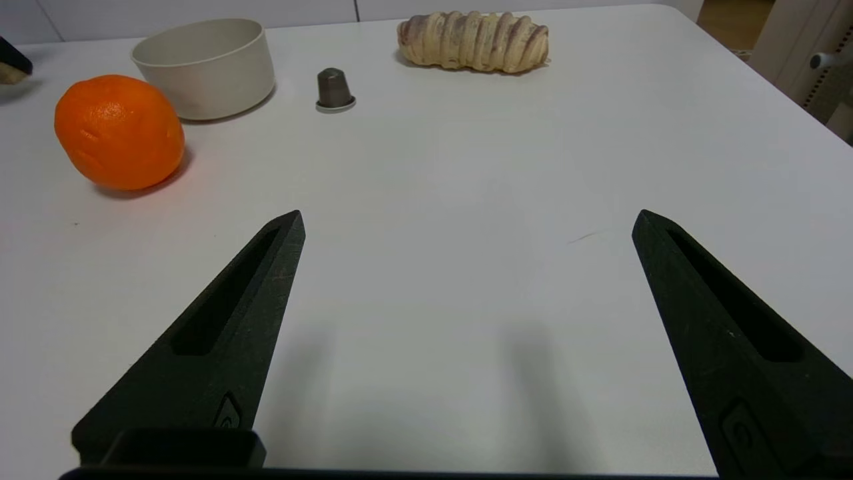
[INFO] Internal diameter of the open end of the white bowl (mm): 106
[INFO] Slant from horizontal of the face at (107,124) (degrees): 55
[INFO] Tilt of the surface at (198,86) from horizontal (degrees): 77
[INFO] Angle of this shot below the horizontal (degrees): 44
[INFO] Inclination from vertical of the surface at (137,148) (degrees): 9
